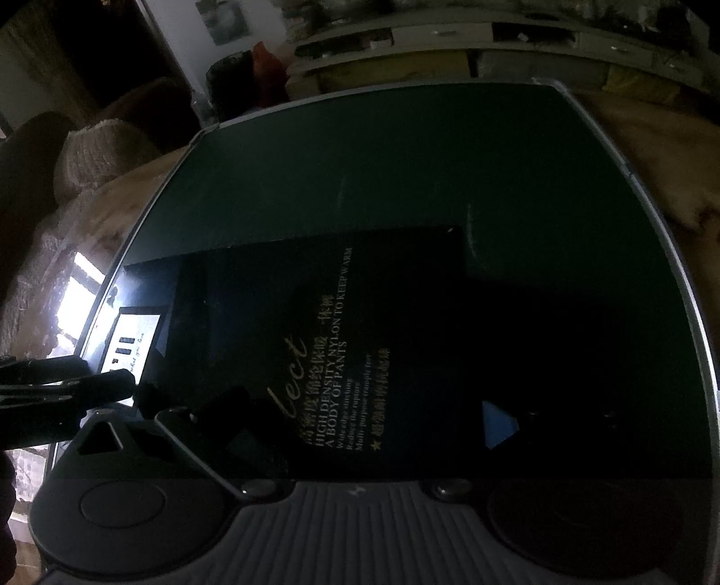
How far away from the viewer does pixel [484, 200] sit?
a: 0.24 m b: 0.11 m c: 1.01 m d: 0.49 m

a

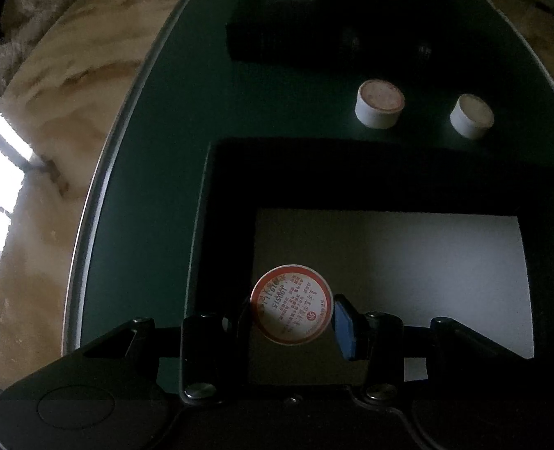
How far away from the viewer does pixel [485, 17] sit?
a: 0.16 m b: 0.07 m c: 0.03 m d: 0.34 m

d

